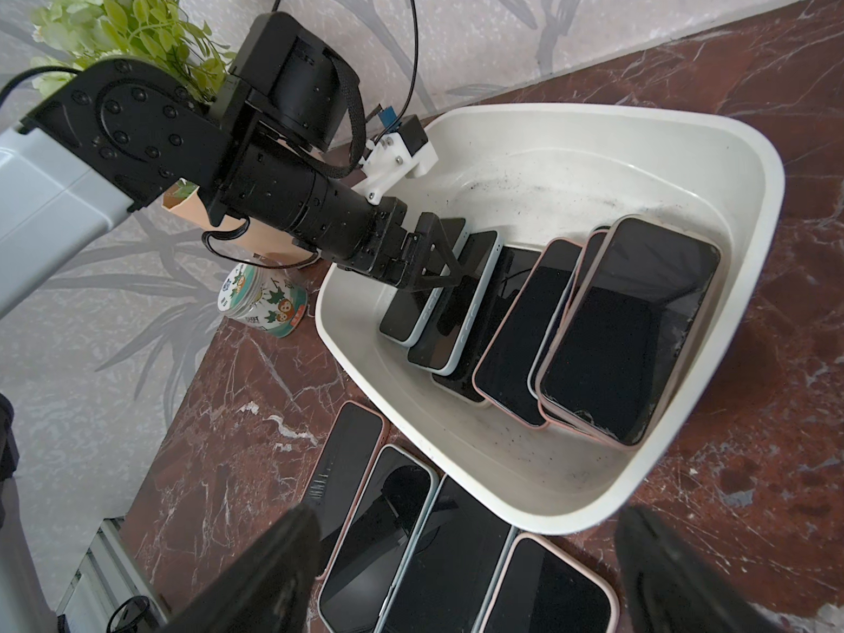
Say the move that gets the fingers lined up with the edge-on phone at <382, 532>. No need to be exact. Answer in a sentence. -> The gripper is lined up with the edge-on phone at <382, 532> once it moves 3 in left and 9 in down.
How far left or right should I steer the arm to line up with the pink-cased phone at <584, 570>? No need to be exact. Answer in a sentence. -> Taken left-right from the claw, the pink-cased phone at <584, 570> is located 3 in right.
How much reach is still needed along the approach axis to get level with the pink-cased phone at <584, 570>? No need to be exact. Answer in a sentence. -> Depth-wise, along the approach, the pink-cased phone at <584, 570> lies in front of the fingers by 3 in.
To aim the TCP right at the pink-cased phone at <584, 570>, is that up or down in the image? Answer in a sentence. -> In this camera frame, the fingers aim at the pink-cased phone at <584, 570> once they move down.
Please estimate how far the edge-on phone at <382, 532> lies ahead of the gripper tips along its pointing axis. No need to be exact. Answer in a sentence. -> The gripper's remaining advance to be level with the edge-on phone at <382, 532> is 6 in.
